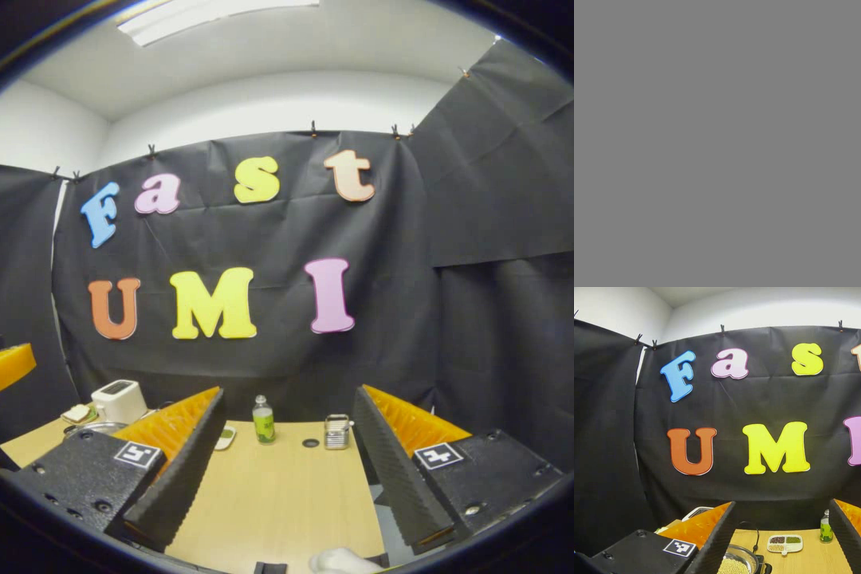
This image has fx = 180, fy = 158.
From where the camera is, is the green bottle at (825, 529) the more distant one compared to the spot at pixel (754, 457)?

no

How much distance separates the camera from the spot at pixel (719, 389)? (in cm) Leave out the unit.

98.9

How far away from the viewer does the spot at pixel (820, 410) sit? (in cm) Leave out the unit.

79.1

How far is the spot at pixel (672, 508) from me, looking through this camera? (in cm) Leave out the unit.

102.4

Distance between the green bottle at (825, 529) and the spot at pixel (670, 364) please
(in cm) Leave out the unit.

135.0

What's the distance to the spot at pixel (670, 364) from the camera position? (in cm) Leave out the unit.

114.6

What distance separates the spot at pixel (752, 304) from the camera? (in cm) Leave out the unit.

115.3

